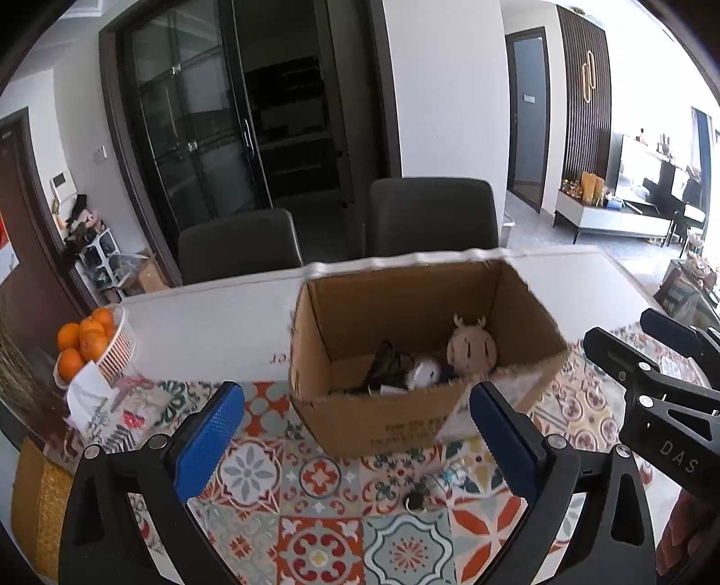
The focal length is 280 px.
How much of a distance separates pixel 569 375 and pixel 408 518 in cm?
30.3

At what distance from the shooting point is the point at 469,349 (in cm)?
31.7

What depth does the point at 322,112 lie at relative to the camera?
261.8 centimetres

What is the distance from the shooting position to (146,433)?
0.305m

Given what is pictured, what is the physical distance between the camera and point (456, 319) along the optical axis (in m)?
0.336

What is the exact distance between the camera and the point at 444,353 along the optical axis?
1.222 feet

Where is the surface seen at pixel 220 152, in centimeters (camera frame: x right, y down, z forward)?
(-74.3, -83.6, 120.8)

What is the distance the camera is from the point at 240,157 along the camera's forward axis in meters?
1.244

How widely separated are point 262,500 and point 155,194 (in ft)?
5.833

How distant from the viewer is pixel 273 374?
1.296ft

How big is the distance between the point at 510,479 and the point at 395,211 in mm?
725

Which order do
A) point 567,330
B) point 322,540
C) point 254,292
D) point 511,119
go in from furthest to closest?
1. point 511,119
2. point 254,292
3. point 567,330
4. point 322,540

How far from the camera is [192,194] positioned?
1346 millimetres

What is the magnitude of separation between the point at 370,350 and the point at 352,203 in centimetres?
138.3

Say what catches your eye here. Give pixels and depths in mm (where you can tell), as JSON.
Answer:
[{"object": "open cardboard box", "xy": [386, 423], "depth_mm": 220}, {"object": "folded patterned cloth", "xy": [107, 405]}, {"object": "small dark ring", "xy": [416, 500]}]

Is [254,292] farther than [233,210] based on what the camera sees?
No

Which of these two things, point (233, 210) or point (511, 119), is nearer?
point (233, 210)

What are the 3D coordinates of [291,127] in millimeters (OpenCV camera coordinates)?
(-773, -2102, 2706)
